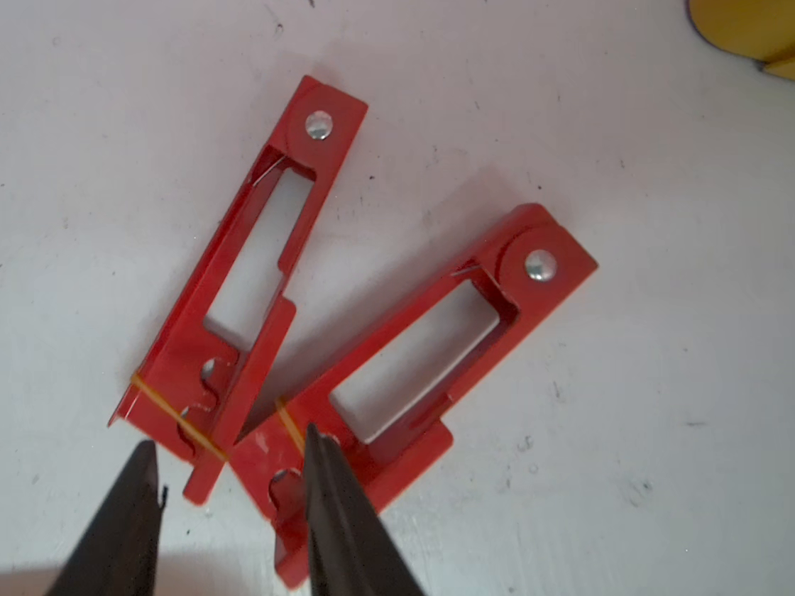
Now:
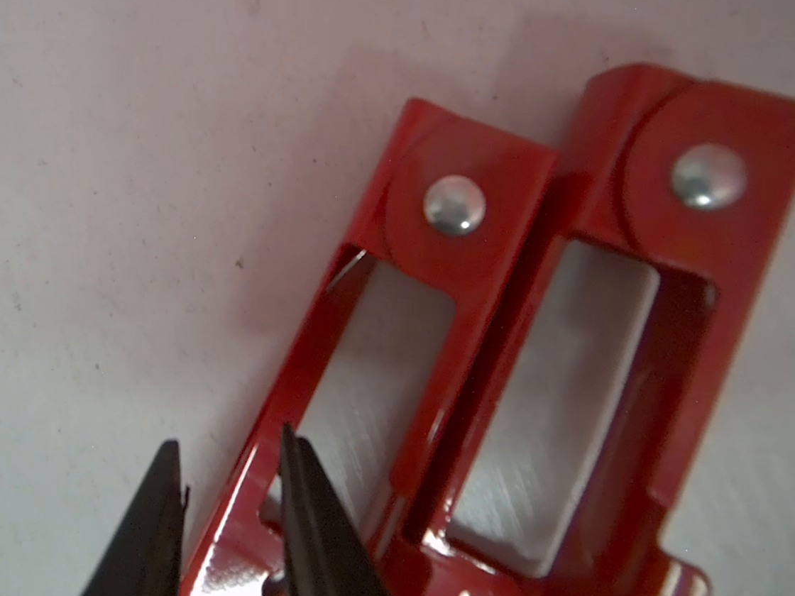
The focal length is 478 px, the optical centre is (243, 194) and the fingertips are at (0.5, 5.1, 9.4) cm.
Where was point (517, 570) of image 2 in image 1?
[355, 433]
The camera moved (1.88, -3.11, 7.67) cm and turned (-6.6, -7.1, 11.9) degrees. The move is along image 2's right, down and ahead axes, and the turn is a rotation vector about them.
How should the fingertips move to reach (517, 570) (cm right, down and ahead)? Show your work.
Match in image 1: (355, 433)
Lens distortion: small
Without the rotation = (355, 433) rotated by (6.6, 7.1, -11.9) degrees = (454, 343)
Shift in y = 343 − 570 = -227 px
Pixels from centre = 343 − 194 = 149 px
Depth = (focal length × move down − pixels from centre × move ahead) / shift = (478 × (-3.11) − 149 × 7.67) / (-227) = (-1486.58 − 1142.83) / (-227) = -2629.41 / (-227) = 11.6 cm
Right of the camera ≈ 6.7 cm
Down from the camera ≈ 8.5 cm
From the fingertips = (right, down, depth) − fingertips = (6.7, 8.5, 11.6) − (0.5, 5.1, 9.4) = (6.2, 3.4, 2.2) cm
Between the fingers? no
